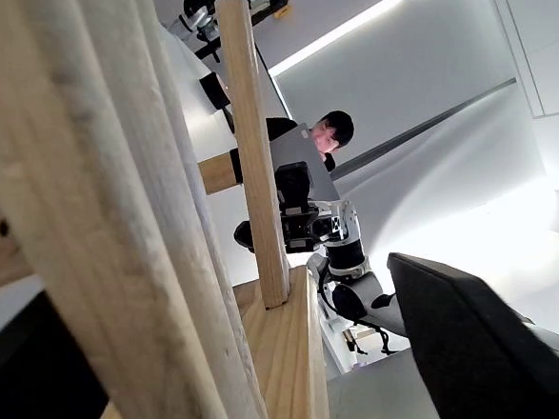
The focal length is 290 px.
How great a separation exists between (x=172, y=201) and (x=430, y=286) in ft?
0.213

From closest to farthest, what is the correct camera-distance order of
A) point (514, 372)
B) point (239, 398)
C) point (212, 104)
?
point (514, 372), point (239, 398), point (212, 104)

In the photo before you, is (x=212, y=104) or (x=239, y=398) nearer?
(x=239, y=398)

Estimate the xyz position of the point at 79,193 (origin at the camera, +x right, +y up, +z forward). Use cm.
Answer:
(-3.3, 0.2, 4.9)

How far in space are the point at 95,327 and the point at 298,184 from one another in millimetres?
306

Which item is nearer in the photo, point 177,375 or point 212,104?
point 177,375

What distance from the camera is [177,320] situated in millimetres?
51

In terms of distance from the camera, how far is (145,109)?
0.209ft

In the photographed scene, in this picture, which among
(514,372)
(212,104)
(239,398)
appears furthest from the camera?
(212,104)

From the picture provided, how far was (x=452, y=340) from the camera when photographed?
0.060 m

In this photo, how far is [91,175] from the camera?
4.9cm

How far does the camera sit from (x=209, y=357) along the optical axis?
0.188 ft

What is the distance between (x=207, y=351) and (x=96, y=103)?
0.051 meters

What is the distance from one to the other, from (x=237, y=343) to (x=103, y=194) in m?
0.045

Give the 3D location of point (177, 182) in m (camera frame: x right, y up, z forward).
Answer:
(-0.023, 0.006, 0.066)

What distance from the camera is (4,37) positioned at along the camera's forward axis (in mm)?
48

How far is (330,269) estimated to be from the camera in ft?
1.578

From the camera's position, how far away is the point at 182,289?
2.15 inches

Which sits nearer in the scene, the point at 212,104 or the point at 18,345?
the point at 18,345

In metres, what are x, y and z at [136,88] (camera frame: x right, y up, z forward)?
(-0.030, 0.025, 0.063)

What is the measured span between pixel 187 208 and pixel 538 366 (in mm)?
71

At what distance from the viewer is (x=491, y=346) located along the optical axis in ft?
0.161
